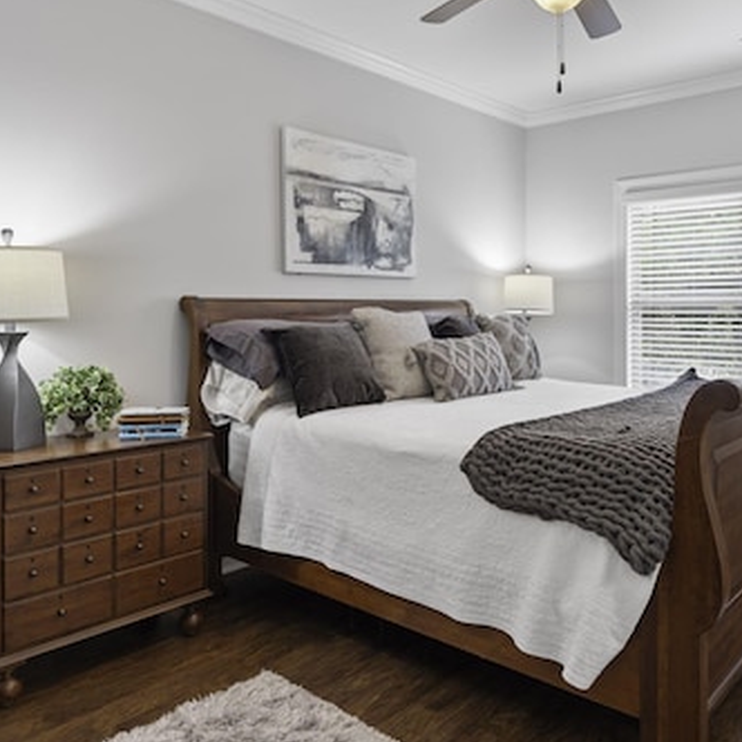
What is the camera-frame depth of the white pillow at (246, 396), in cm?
313.5
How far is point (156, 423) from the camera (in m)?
2.77
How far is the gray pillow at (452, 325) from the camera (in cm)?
400.0
